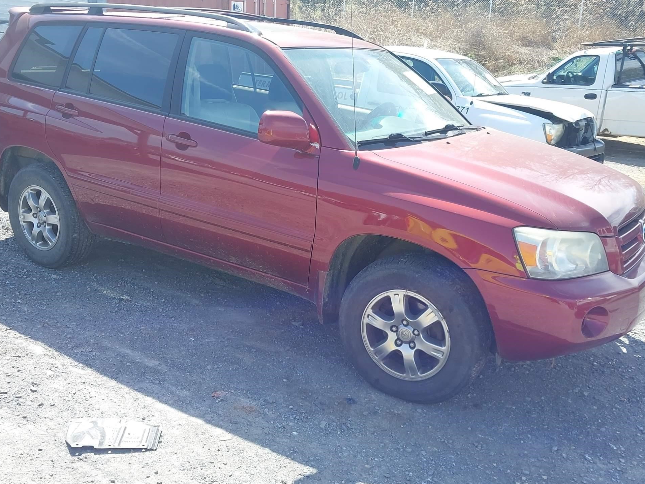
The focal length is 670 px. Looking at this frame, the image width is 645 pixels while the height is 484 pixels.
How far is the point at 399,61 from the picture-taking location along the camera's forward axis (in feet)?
16.3

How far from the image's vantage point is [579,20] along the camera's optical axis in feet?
66.8

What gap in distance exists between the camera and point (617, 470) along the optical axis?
3.15 meters

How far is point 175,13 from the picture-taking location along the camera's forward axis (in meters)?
4.45

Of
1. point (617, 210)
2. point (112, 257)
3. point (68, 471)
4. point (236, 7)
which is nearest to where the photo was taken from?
point (68, 471)

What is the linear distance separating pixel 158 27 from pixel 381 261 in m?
2.22

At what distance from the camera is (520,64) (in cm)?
1928

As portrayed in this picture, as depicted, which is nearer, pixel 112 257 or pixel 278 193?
pixel 278 193

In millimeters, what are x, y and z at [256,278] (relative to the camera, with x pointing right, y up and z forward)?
(-406, -226, 4119)

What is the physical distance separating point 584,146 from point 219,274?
5018mm

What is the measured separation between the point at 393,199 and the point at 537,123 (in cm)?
478

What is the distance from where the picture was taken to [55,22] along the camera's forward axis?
4.95 meters

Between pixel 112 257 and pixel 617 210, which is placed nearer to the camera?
pixel 617 210

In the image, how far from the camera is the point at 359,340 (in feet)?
12.0

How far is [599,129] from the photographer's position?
11081 mm

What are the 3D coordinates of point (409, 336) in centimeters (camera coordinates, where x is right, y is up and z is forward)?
(45, -50, 351)

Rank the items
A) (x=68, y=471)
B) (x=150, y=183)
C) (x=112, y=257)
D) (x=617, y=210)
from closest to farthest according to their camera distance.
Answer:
(x=68, y=471) < (x=617, y=210) < (x=150, y=183) < (x=112, y=257)

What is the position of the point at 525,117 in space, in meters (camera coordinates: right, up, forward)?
(2.36, 1.45, 7.68)

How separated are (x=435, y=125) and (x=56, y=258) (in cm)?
293

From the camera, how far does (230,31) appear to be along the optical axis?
4120 millimetres

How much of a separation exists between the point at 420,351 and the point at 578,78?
9.21m

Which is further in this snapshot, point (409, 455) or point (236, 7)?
point (236, 7)

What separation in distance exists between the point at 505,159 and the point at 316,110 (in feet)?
3.72
